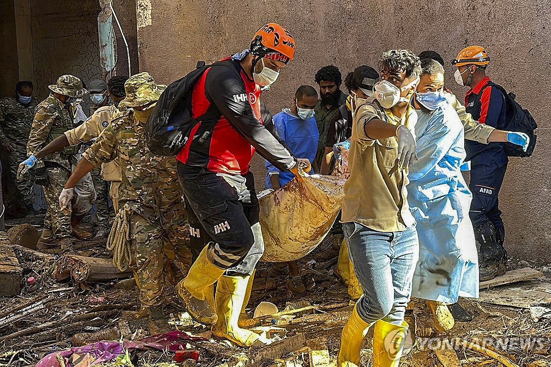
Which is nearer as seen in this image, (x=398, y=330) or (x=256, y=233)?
(x=398, y=330)

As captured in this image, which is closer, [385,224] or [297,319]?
[385,224]

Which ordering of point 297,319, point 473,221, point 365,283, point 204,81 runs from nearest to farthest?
1. point 365,283
2. point 204,81
3. point 297,319
4. point 473,221

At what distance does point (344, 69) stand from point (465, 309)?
346cm

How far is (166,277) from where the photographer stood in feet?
16.7

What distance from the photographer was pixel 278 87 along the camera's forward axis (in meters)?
7.41

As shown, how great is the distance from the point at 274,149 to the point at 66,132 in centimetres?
274

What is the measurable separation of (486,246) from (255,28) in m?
3.84

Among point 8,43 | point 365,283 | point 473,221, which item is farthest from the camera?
point 8,43

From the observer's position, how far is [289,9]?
7.29 meters

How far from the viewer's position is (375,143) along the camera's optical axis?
3.22 metres

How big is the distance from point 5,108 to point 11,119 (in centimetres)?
22

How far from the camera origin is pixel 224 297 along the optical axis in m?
4.24

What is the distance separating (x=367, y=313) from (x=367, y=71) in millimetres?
2314

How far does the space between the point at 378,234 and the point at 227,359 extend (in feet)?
5.00

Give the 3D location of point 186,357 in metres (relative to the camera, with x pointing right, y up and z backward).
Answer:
(-0.62, -1.20, -4.08)

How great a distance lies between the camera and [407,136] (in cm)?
288

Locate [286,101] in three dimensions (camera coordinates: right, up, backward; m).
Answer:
(0.14, 1.03, -7.41)

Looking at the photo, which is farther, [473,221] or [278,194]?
[473,221]

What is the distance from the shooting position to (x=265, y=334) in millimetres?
4379

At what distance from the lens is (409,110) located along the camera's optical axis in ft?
11.0

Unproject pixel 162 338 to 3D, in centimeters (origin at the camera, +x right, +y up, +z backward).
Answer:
(-83, -114, -433)

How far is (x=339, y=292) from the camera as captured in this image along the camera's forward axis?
539 cm
